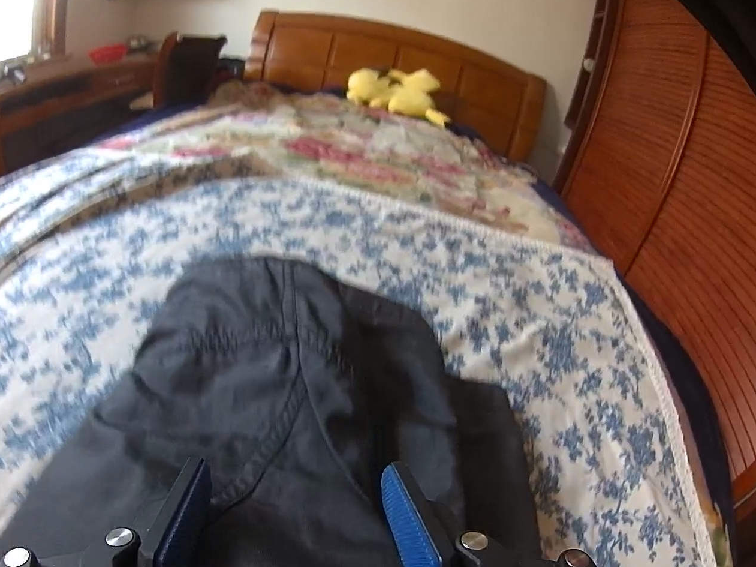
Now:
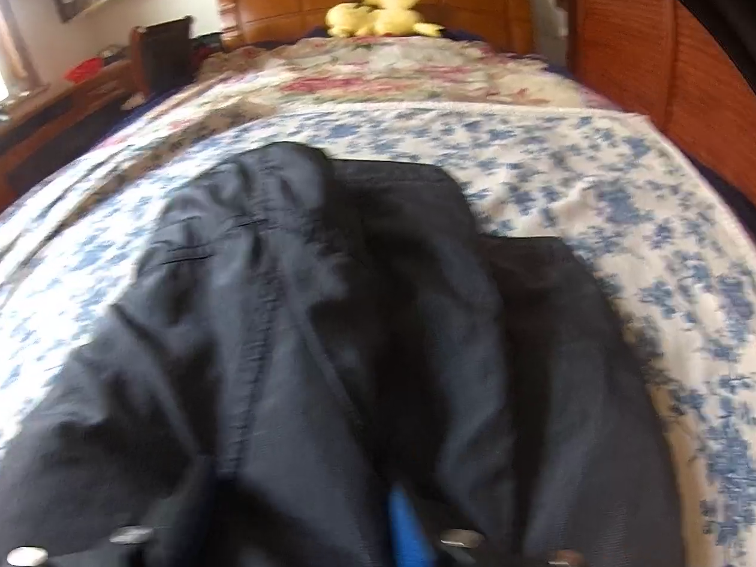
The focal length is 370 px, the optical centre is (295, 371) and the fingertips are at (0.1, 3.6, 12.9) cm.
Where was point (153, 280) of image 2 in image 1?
[176, 361]
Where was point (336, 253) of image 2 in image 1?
[347, 377]
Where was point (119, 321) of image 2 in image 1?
[140, 392]
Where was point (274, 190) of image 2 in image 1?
[301, 310]
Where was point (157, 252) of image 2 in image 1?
[179, 332]
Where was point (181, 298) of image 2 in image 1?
[202, 380]
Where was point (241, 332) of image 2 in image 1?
[265, 422]
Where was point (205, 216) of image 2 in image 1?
[230, 311]
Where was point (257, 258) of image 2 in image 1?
[285, 367]
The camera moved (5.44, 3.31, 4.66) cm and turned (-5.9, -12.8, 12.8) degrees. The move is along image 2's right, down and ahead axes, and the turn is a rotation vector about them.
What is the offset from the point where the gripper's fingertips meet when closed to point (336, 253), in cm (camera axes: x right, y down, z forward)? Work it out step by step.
In image 1: (347, 377)
Lens distortion: small
Without the rotation = (347, 377) rotated by (5.9, 12.8, -12.8) degrees = (431, 316)
Parallax in x = 431 - 336 = 95 px
Pixels from centre = 431 - 295 = 136 px
Depth = (focal length * move right - pixels from centre * move ahead) / parallax = (370 * 5.44 - 136 * 4.66) / 95 = (2012.8 - 633.76) / 95 = 1379.04 / 95 = 14.5 cm
Right of the camera ~ 1.7 cm
Down from the camera ~ -4.8 cm
From the fingertips = (right, down, depth) - fingertips = (1.7, -4.8, 14.5) - (0.1, 3.6, 12.9) = (1.6, -8.4, 1.6) cm
Between the fingers? no
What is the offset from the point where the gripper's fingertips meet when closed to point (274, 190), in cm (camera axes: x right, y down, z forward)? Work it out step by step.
In image 1: (301, 310)
Lens distortion: noticeable, but triangulation still works here
Without the rotation = (301, 310) rotated by (5.9, 12.8, -12.8) degrees = (367, 259)
Parallax in x = 367 - 274 = 93 px
Pixels from centre = 367 - 295 = 72 px
Depth = (focal length * move right - pixels from centre * move ahead) / parallax = (370 * 5.44 - 72 * 4.66) / 93 = (2012.8 - 335.52) / 93 = 1677.28 / 93 = 18.0 cm
Right of the camera ~ -1.1 cm
Down from the camera ~ -9.6 cm
From the fingertips = (right, down, depth) - fingertips = (-1.1, -9.6, 18.0) - (0.1, 3.6, 12.9) = (-1.2, -13.2, 5.1) cm
Between the fingers? no
